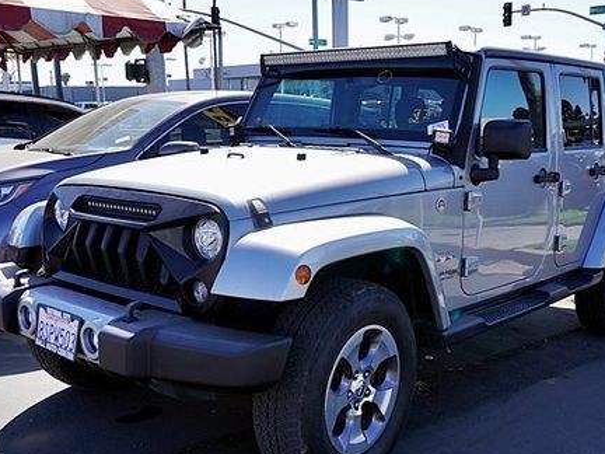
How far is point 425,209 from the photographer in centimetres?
356

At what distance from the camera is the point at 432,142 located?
148 inches

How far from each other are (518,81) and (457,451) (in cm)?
218

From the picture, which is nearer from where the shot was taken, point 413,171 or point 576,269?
point 413,171

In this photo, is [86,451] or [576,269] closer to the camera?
[86,451]

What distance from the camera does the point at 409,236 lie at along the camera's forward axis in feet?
10.6

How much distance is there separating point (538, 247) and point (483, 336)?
1093mm

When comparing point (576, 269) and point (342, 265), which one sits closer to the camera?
point (342, 265)

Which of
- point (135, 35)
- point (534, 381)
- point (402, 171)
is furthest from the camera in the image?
point (135, 35)

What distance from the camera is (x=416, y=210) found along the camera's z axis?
138 inches

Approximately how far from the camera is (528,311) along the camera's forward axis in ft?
13.9

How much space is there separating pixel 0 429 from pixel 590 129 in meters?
4.18

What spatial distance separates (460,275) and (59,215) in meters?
2.11

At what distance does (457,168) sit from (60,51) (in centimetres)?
1143

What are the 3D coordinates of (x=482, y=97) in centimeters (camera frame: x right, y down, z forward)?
(97, -70, 389)

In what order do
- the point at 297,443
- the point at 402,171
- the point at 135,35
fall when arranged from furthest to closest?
the point at 135,35, the point at 402,171, the point at 297,443

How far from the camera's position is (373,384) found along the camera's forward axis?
3290mm

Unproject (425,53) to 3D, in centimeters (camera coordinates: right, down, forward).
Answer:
(66, -93, 392)

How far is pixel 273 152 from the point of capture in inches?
157

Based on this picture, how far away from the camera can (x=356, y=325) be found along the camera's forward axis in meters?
3.03

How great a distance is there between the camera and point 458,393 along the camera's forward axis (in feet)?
14.0

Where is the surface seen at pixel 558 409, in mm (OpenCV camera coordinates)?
(1461, 1044, 4032)

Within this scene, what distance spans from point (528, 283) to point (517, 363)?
0.61 meters
